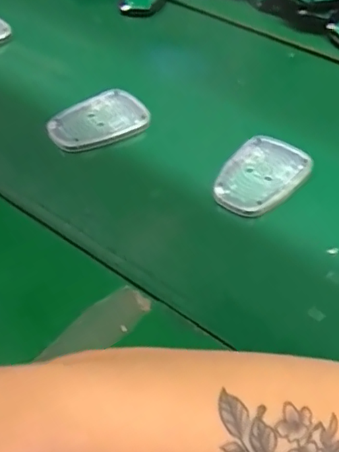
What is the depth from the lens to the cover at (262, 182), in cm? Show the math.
Edge pixels: (290, 144), (226, 210)
True size parallel to the image plane ≈ 8.7 cm
Apparent size = √((290 - 226)² + (210 - 144)²) = 92 px
Focal length ≈ 540 px
Depth = focal length × true size / apparent size = 540 × 8.7 / 92 = 51.1 cm
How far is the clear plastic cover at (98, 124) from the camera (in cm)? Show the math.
Edge pixels: (51, 141), (143, 104)
True size parallel to the image plane ≈ 10.4 cm
Apparent size = √((143 - 51)² + (141 - 104)²) = 99 px
Depth = focal length × true size / apparent size = 540 × 10.4 / 99 = 56.7 cm
